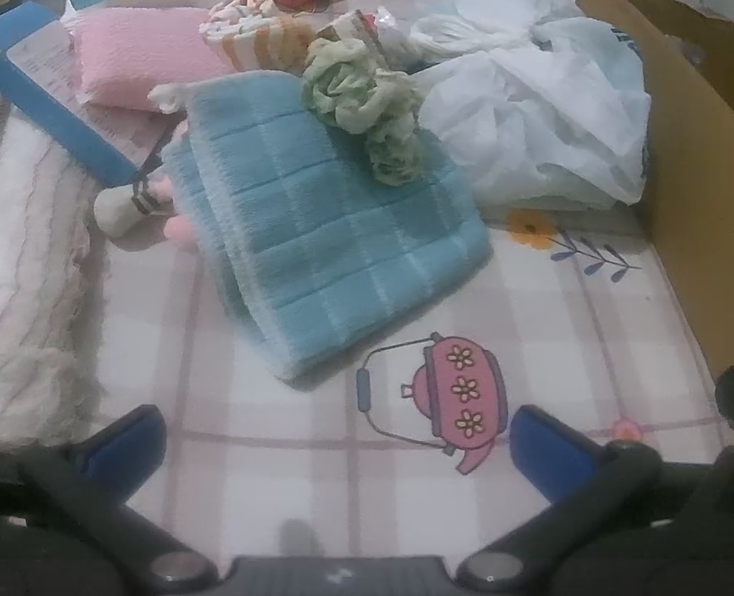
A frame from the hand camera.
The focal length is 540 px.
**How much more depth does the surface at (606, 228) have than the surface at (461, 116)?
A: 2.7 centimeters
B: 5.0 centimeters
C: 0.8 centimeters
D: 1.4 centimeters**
B: 5.0 centimeters

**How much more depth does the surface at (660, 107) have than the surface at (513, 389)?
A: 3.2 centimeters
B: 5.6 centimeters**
B: 5.6 centimeters

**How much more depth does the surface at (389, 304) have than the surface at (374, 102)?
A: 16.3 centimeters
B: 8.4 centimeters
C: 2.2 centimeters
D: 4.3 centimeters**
D: 4.3 centimeters

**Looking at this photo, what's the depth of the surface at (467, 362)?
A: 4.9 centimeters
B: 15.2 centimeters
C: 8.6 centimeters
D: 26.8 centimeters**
D: 26.8 centimeters

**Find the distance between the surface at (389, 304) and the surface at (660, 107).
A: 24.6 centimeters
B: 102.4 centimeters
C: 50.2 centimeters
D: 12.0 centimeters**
A: 24.6 centimeters

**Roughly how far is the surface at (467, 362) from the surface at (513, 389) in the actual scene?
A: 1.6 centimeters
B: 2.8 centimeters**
B: 2.8 centimeters

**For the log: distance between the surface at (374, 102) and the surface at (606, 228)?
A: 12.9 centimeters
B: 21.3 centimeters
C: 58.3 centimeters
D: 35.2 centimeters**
B: 21.3 centimeters

